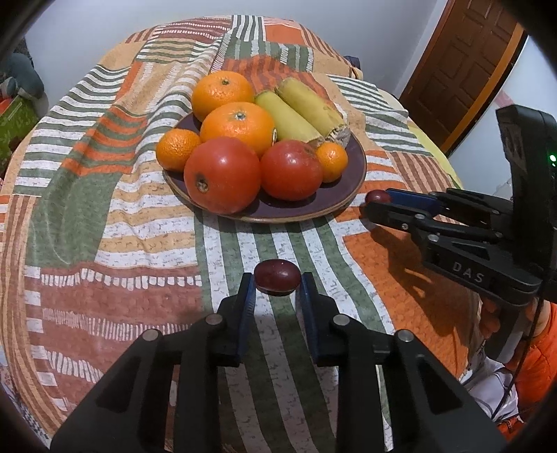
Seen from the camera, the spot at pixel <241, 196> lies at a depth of 5in.
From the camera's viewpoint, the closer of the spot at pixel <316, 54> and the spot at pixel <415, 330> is the spot at pixel <415, 330>.
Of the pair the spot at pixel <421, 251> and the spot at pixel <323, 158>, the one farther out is the spot at pixel <323, 158>.
